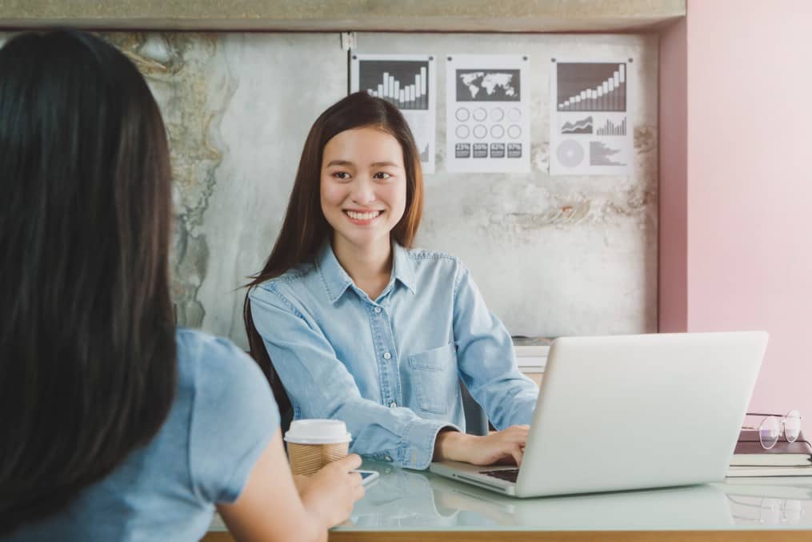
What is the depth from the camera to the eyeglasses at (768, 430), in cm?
138.1
